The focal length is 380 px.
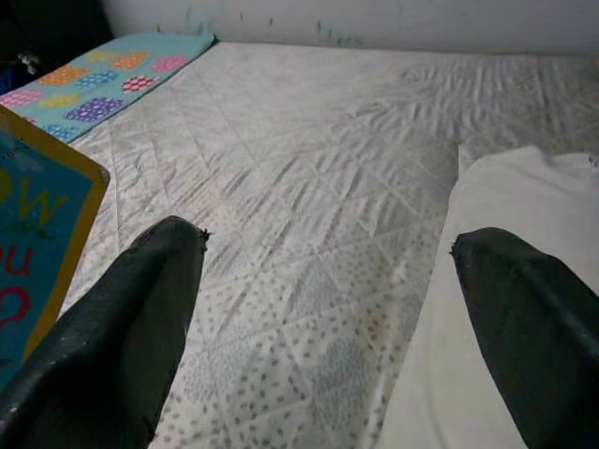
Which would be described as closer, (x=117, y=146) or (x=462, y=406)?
(x=462, y=406)

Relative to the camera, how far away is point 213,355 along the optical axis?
1.530ft

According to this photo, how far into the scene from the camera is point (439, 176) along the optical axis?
704 millimetres

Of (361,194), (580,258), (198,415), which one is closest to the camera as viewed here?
(580,258)

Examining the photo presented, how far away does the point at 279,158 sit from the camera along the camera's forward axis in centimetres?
78.6

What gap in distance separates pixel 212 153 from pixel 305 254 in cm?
37.1

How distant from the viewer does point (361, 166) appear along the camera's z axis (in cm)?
74.4

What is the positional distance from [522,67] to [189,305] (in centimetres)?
116.9

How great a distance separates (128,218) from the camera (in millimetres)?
684

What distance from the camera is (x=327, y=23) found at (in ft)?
4.13

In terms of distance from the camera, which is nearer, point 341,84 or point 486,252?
point 486,252

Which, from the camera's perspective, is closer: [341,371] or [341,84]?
[341,371]

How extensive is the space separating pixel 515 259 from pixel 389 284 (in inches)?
18.39

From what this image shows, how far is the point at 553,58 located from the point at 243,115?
32.86 inches

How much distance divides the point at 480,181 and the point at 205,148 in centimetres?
56.8

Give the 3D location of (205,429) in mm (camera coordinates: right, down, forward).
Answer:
(-100, 218, 403)

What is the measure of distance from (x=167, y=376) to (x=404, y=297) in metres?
0.47

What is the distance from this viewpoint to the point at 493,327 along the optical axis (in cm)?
8.5

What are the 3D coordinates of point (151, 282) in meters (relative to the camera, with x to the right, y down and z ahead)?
(-0.026, 0.011, 0.068)

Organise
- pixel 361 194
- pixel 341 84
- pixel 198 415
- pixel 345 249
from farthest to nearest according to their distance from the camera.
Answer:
pixel 341 84 → pixel 361 194 → pixel 345 249 → pixel 198 415

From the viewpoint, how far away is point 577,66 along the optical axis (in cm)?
96.6

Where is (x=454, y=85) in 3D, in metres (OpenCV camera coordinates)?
(0.391, -0.346, 0.968)

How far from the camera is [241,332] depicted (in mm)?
489
